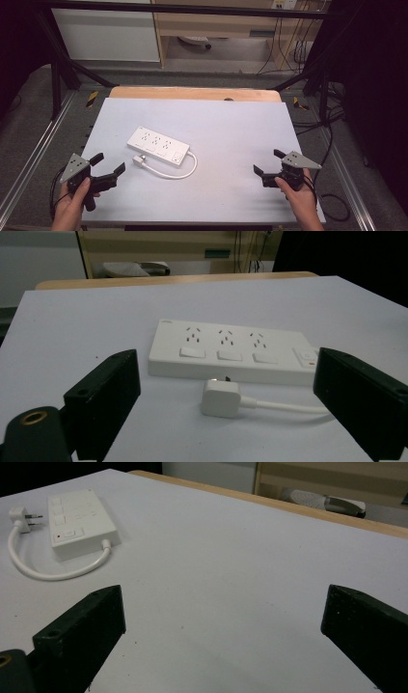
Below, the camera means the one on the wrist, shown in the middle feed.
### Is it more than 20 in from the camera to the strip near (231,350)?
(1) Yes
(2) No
2

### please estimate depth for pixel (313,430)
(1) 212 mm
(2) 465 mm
1

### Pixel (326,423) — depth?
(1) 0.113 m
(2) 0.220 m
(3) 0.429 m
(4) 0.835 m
2

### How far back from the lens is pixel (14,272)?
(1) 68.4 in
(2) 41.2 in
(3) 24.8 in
2

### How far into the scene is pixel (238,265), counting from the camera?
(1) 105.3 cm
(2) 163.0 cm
2

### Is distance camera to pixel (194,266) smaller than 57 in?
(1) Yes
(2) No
2

